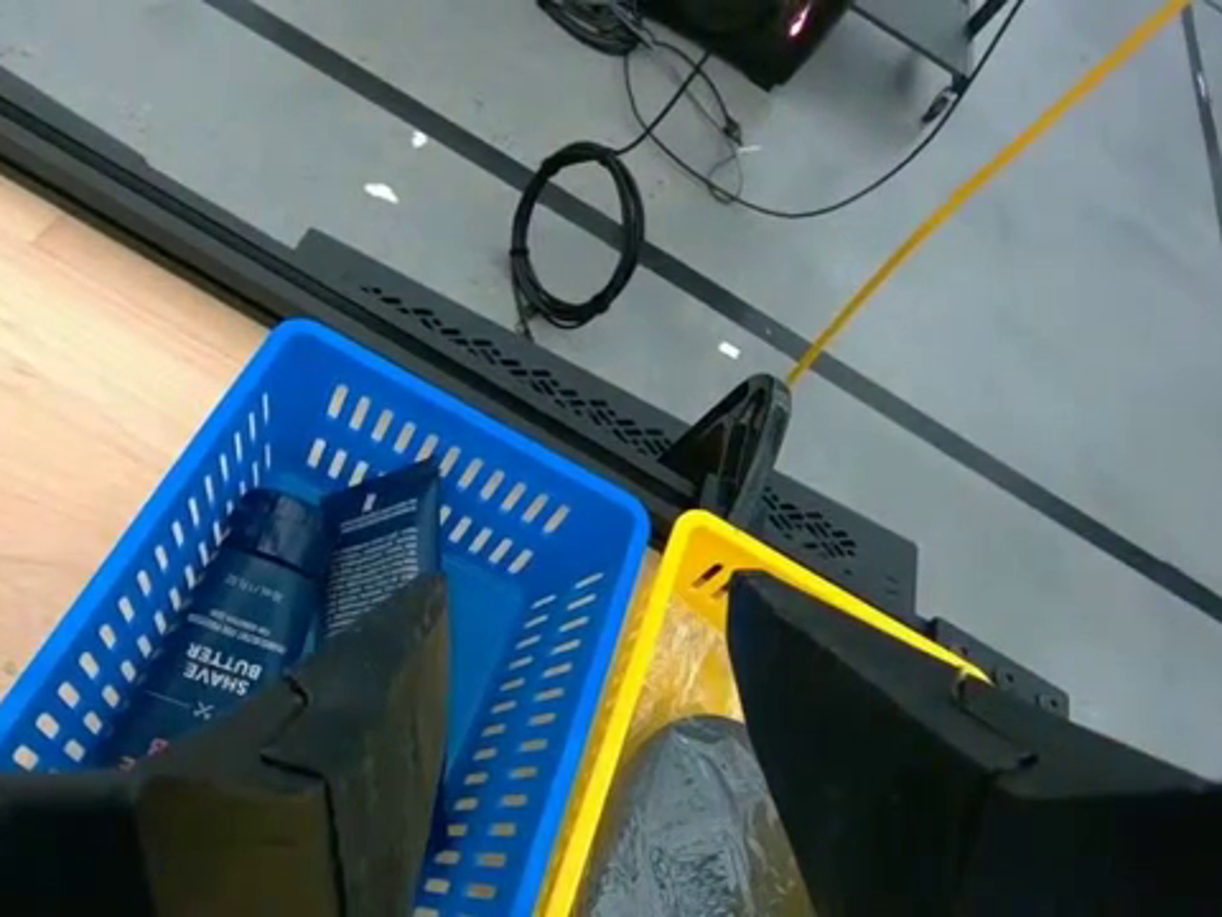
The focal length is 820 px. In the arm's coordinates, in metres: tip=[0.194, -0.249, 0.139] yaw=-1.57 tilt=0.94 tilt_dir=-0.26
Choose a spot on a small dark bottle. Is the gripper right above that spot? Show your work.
Small dark bottle: pixel (238, 625)
Going straight down, the gripper lands at: (376, 784)
Gap right in the picture ~ -0.044 m
Gap up in the picture ~ 0.032 m
Picture right, in the arm's axes = (cos(yaw), sin(yaw)) = (cos(-1.57), sin(-1.57)) = (0.001, -1.000)
Picture up, in the arm's axes = (-sin(yaw), cos(yaw)) = (1.000, 0.001)
Move = gap right * picture right + gap up * picture up = -0.044 * (0.001, -1.000) + 0.032 * (1.000, 0.001) = (0.032, 0.044) m
Target = tip + move = (0.194, -0.249) + (0.032, 0.044) = (0.226, -0.205) m
Distance to move = sqrt(0.032**2 + 0.044**2) = 0.054 m
Lined up (within 0.02 m)? 0.054 >= 0.02, so no
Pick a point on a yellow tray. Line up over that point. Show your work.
Yellow tray: pixel (703, 554)
Going straight down, the gripper lands at: (376, 784)
Gap right in the picture ~ 0.082 m
Gap up in the picture ~ 0.061 m
Picture right, in the arm's axes = (cos(yaw), sin(yaw)) = (cos(-1.57), sin(-1.57)) = (0.001, -1.000)
Picture up, in the arm's axes = (-sin(yaw), cos(yaw)) = (1.000, 0.001)
Move = gap right * picture right + gap up * picture up = 0.082 * (0.001, -1.000) + 0.061 * (1.000, 0.001) = (0.061, -0.082) m
Target = tip + move = (0.194, -0.249) + (0.061, -0.082) = (0.255, -0.331) m
Distance to move = sqrt(0.061**2 + (-0.082)**2) = 0.102 m
Lined up to begin with (within 0.02 m)? 0.102 >= 0.02, so no
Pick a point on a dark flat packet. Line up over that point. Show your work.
Dark flat packet: pixel (372, 546)
Going straight down, the gripper lands at: (376, 784)
Gap right in the picture ~ -0.012 m
Gap up in the picture ~ 0.058 m
Picture right, in the arm's axes = (cos(yaw), sin(yaw)) = (cos(-1.57), sin(-1.57)) = (0.001, -1.000)
Picture up, in the arm's axes = (-sin(yaw), cos(yaw)) = (1.000, 0.001)
Move = gap right * picture right + gap up * picture up = -0.012 * (0.001, -1.000) + 0.058 * (1.000, 0.001) = (0.058, 0.012) m
Target = tip + move = (0.194, -0.249) + (0.058, 0.012) = (0.252, -0.237) m
Distance to move = sqrt(0.058**2 + 0.012**2) = 0.059 m
Lined up to begin with (within 0.02 m)? 0.059 >= 0.02, so no
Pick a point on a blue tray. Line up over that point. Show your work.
Blue tray: pixel (530, 546)
Going straight down, the gripper lands at: (376, 784)
Gap right in the picture ~ 0.036 m
Gap up in the picture ~ 0.067 m
Picture right, in the arm's axes = (cos(yaw), sin(yaw)) = (cos(-1.57), sin(-1.57)) = (0.001, -1.000)
Picture up, in the arm's axes = (-sin(yaw), cos(yaw)) = (1.000, 0.001)
Move = gap right * picture right + gap up * picture up = 0.036 * (0.001, -1.000) + 0.067 * (1.000, 0.001) = (0.067, -0.036) m
Target = tip + move = (0.194, -0.249) + (0.067, -0.036) = (0.261, -0.285) m
Distance to move = sqrt(0.067**2 + (-0.036)**2) = 0.076 m
Lined up to begin with (within 0.02 m)? 0.076 >= 0.02, so no
